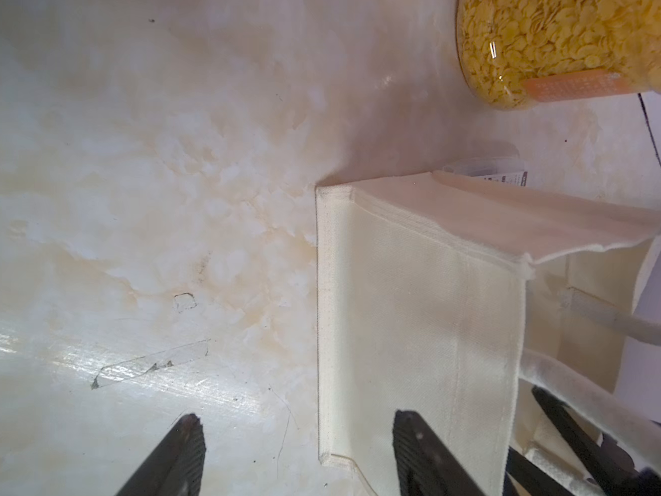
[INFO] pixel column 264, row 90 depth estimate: 0.21 metres
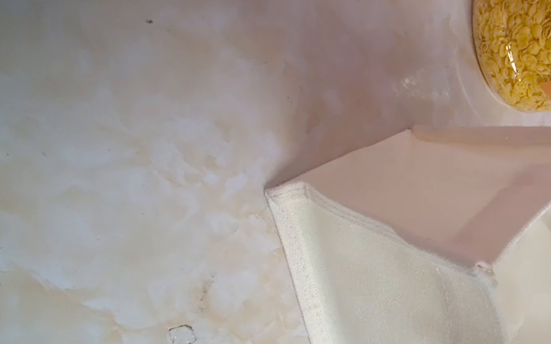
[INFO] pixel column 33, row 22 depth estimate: 0.20 metres
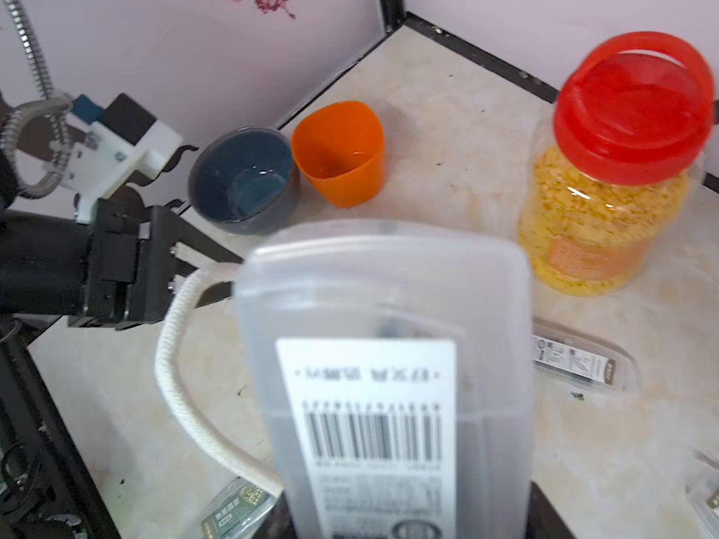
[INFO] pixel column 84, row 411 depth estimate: 0.52 metres
